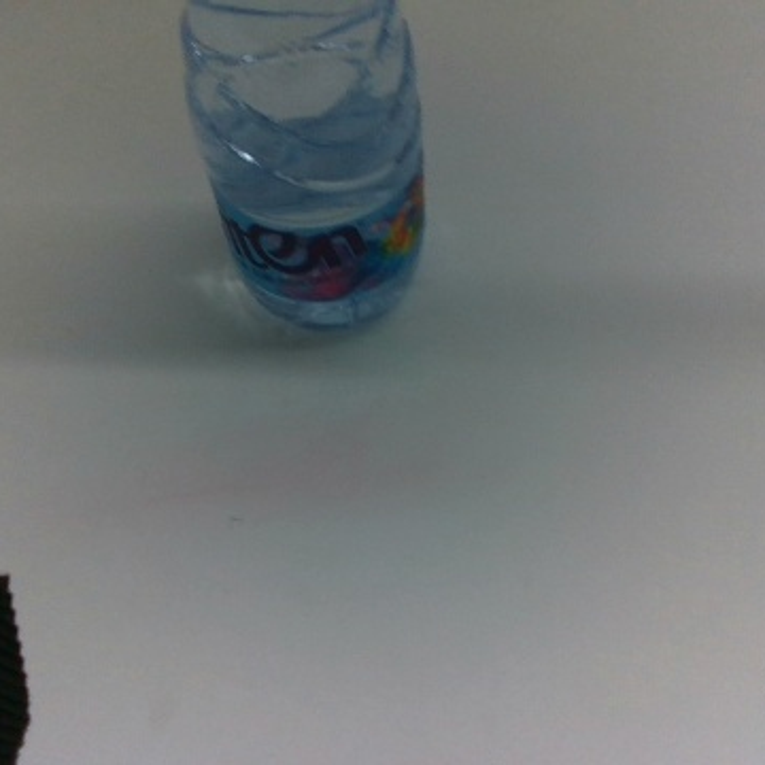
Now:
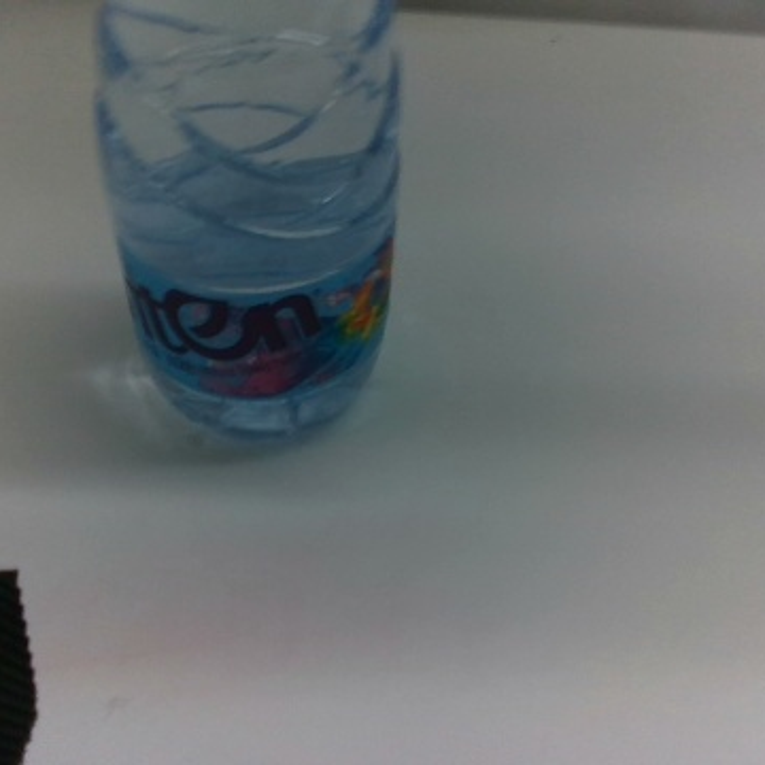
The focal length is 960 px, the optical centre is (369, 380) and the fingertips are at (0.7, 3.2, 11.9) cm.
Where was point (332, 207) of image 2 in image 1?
[368, 161]
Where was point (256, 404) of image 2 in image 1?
[322, 305]
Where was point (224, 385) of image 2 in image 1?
[297, 292]
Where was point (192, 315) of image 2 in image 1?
[269, 242]
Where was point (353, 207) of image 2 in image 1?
[385, 159]
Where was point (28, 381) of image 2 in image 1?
[152, 286]
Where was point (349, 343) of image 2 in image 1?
[391, 257]
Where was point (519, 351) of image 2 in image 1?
[537, 254]
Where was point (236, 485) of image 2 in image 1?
[311, 365]
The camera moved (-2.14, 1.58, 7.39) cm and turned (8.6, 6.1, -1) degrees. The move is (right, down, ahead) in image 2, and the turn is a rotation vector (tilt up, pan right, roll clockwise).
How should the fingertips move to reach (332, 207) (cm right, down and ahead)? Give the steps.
Match in image 1: (368, 161)
Lens distortion: small
With the camera's turn undone = (368, 161) rotated by (-8.6, -6.1, 1) degrees = (269, 307)
Parallax in y = 307 - 207 = 100 px
Pixels from centre = 307 - 380 = -73 px
Depth = (focal length * move down - pixels from centre * move ahead) / parallax = (960 * 1.58 - (-73) * 7.39) / 100 = (1516.8 - (-539.47)) / 100 = 2056.27 / 100 = 20.6 cm
Right of the camera = (x - centre x) * depth / focal length = (332 - 369) * 20.6 / 960 = -0.8 cm
Down from the camera = (y - centre y) * depth / focal length = (207 - 380) * 20.6 / 960 = -3.7 cm
From the fingertips = (right, down, depth) - fingertips = (-0.8, -3.7, 20.6) - (0.7, 3.2, 11.9) = (-1.5, -6.9, 8.7) cm
Is that point where the fingertips would close? no
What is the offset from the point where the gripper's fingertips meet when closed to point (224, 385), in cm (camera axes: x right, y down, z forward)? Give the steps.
Match in image 1: (297, 292)
Lens distortion: small
With the camera's turn undone = (297, 292) rotated by (-8.6, -6.1, 1) degrees = (193, 434)
Parallax in y = 434 - 385 = 49 px
Pixels from centre = 434 - 380 = 54 px
Depth = (focal length * move down - pixels from centre * move ahead) / parallax = (960 * 1.58 - 54 * 7.39) / 49 = (1516.8 - 399.06) / 49 = 1117.74 / 49 = 22.8 cm
Right of the camera = (x - centre x) * depth / focal length = (224 - 369) * 22.8 / 960 = -3.4 cm
Down from the camera = (y - centre y) * depth / focal length = (385 - 380) * 22.8 / 960 = 0.1 cm
From the fingertips = (right, down, depth) - fingertips = (-3.4, 0.1, 22.8) - (0.7, 3.2, 11.9) = (-4.1, -3.1, 10.9) cm
Is that point where the fingertips would close? no
